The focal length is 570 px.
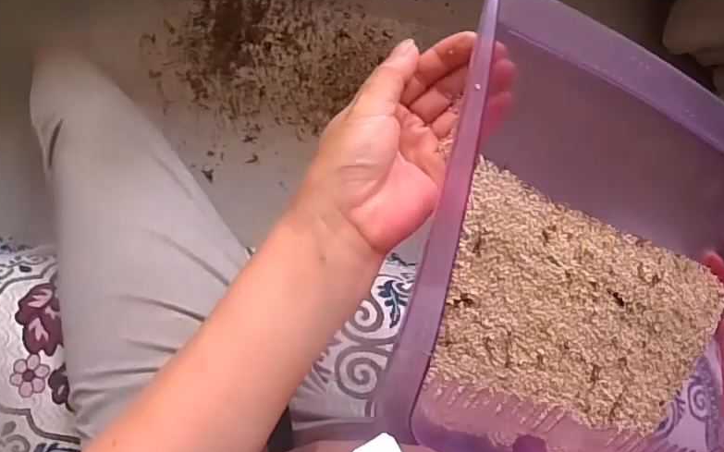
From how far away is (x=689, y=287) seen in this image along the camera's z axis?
0.324 m

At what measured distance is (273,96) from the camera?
866 millimetres

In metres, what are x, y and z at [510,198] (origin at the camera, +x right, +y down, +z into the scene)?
(0.081, -0.017, 0.309)

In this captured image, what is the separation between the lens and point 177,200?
44.2 centimetres

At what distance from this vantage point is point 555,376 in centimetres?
32.2

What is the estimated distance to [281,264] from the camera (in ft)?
0.883

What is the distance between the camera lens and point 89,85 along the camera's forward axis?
1.664 ft

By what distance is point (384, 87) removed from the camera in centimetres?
29.4

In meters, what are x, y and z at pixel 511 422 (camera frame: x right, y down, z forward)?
(0.093, 0.116, 0.323)

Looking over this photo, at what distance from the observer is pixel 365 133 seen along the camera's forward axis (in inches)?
10.95

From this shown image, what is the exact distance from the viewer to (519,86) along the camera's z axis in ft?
0.978
